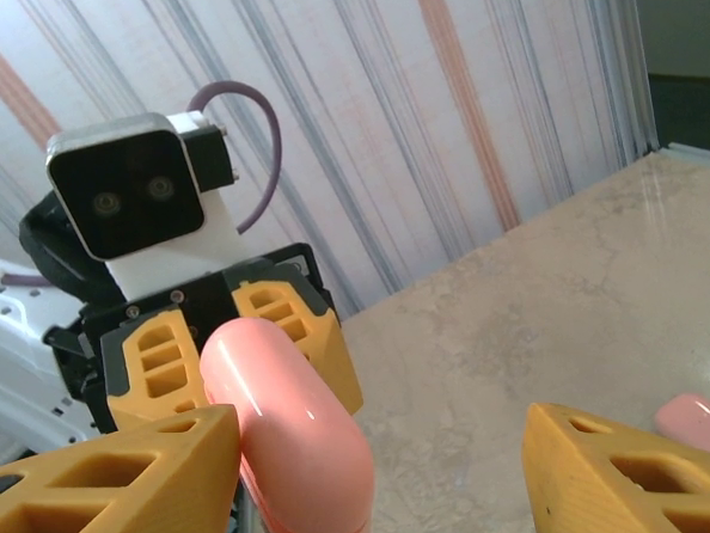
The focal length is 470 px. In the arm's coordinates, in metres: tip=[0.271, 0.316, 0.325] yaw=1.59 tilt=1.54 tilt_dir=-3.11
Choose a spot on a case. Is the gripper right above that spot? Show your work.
Case: pixel (299, 439)
Going straight down, the gripper lands: below the picture
Error right in the picture ~ -0.015 m
Error up in the picture ~ -0.004 m
Picture right, in the arm's axes = (cos(yaw), sin(yaw)) = (cos(1.59), sin(1.59)) = (-0.019, 1.000)
Picture up, in the arm's axes = (-sin(yaw), cos(yaw)) = (-1.000, -0.019)
Move = error right * picture right + error up * picture up = -0.015 * (-0.019, 1.000) + (-0.004) * (-1.000, -0.019) = (0.004, -0.015) m
New position = tip + move = (0.271, 0.316) + (0.004, -0.015) = (0.275, 0.301) m
Length of the move = sqrt(0.004**2 + (-0.015)**2) = 0.016 m
Lined up (within 0.02 m)? 0.016 < 0.02, so yes
